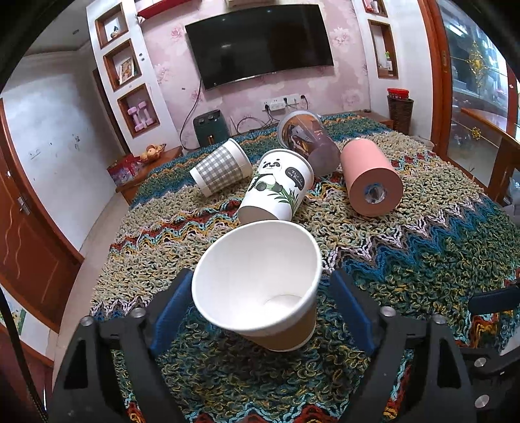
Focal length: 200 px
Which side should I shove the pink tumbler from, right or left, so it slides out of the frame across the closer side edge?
Left.
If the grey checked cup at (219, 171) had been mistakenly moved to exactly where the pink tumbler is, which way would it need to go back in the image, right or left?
Left.
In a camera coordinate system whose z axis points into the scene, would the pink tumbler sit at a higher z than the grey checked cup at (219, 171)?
No.
